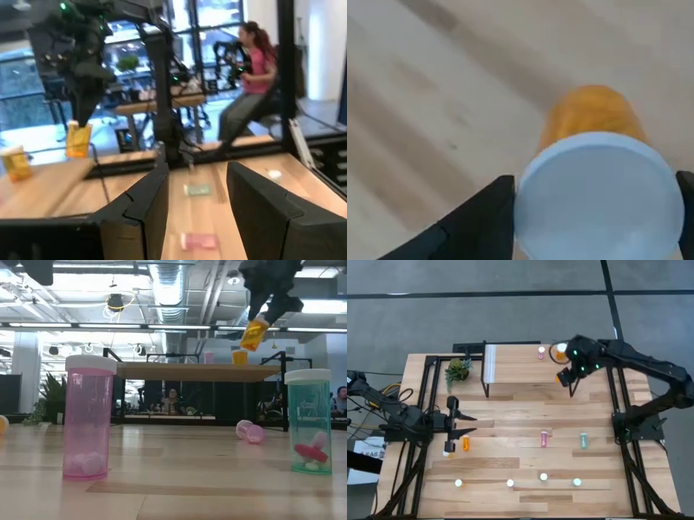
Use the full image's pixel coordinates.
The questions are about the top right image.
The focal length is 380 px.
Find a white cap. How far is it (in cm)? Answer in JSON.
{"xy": [598, 207], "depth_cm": 9.3}
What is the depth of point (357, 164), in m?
0.392
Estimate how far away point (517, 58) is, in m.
0.361
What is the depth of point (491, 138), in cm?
36.1
